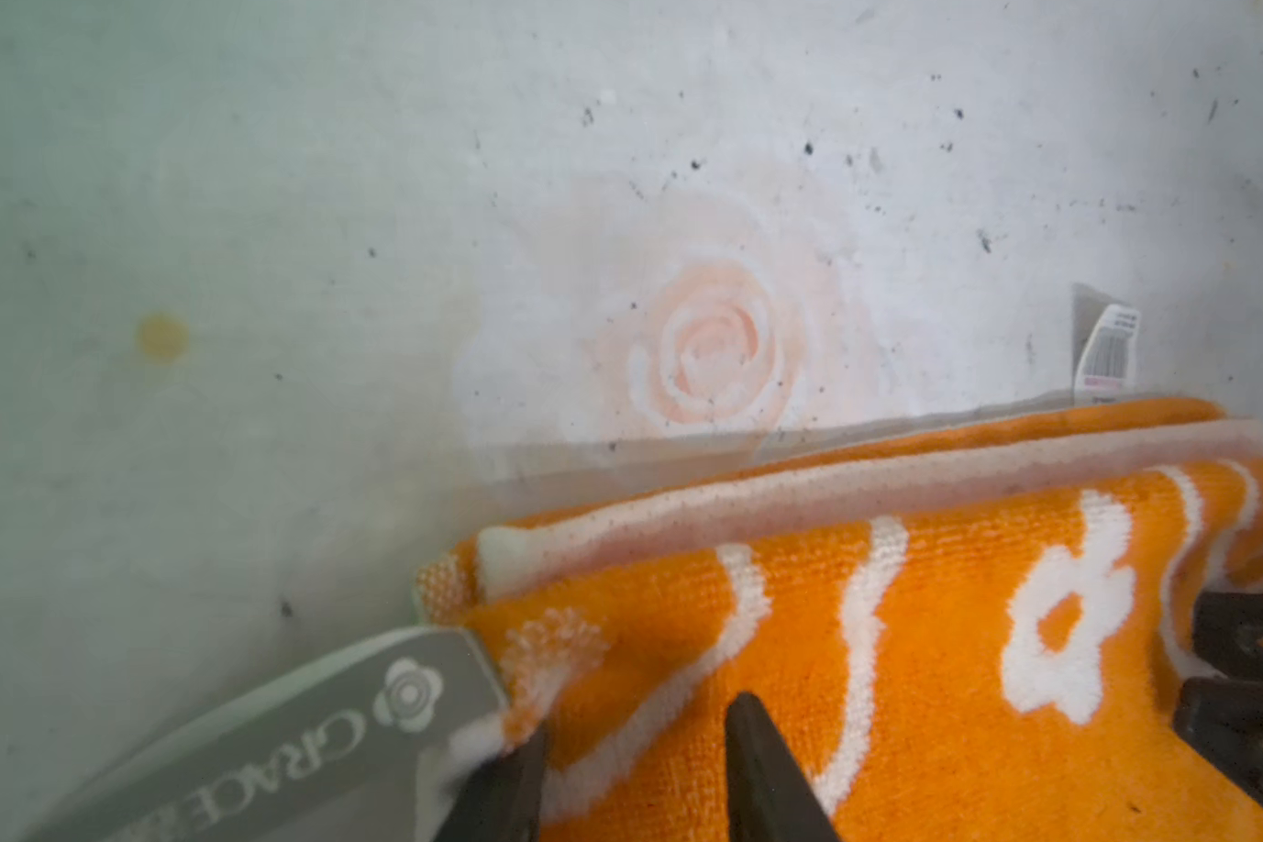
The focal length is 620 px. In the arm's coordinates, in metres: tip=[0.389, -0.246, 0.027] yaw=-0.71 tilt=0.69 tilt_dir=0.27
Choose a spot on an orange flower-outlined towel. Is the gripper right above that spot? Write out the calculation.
Orange flower-outlined towel: pixel (943, 590)
Spot straight below the gripper: (631, 741)
Offset right in the picture ≈ 0.064 m
Offset up in the picture ≈ 0.016 m
Picture right, in the arm's axes = (cos(yaw), sin(yaw)) = (cos(-0.71), sin(-0.71)) = (0.758, -0.652)
Picture up, in the arm's axes = (-sin(yaw), cos(yaw)) = (0.652, 0.758)
Move = offset right × picture right + offset up × picture up = 0.064 × (0.758, -0.652) + 0.016 × (0.652, 0.758) = (0.059, -0.030) m
Target = tip + move = (0.389, -0.246) + (0.059, -0.030) = (0.448, -0.276) m
Distance to move = √(0.059² + (-0.030)²) = 0.066 m
Lined up (within 0.02 m)? 0.066 ≥ 0.02, so no
